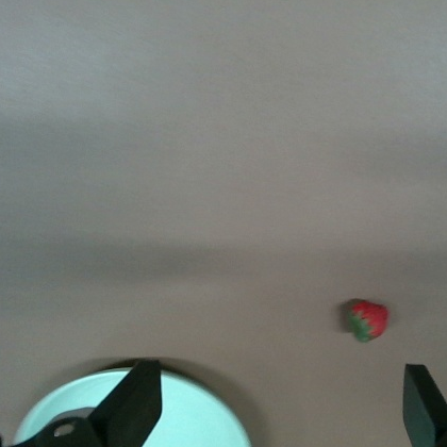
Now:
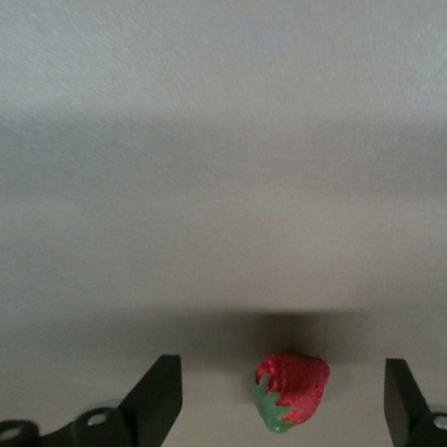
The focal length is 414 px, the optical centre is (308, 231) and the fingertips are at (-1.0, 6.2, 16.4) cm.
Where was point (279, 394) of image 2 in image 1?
[373, 320]
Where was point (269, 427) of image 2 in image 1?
[358, 338]
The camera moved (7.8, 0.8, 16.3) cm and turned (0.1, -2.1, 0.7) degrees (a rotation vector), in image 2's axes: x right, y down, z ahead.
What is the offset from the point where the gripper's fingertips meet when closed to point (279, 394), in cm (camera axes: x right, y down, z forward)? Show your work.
In image 1: (373, 320)
Lens distortion: small
Without the rotation = (373, 320) rotated by (-0.1, 2.1, -0.7) degrees = (390, 320)
Disparity in x = 390 − 279 = 111 px
Pixels from centre = 390 − 308 = 82 px
Depth = (focal length × move right − pixels from centre × move ahead) / disparity = (414 × 7.8 − 82 × 16.3) / 111 = (3229.2 − 1336.6) / 111 = 1892.6 / 111 = 17.1 cm
Right of the camera = (x − centre x) × depth / focal length = (279 − 308) × 17.1 / 414 = -1.2 cm
Down from the camera = (y − centre y) × depth / focal length = (394 − 231) × 17.1 / 414 = 6.7 cm
From the fingertips = (right, down, depth) − fingertips = (-1.2, 6.7, 17.1) − (-1.0, 6.2, 16.4) = (-0.2, 0.5, 0.7) cm
Between the fingers? maybe
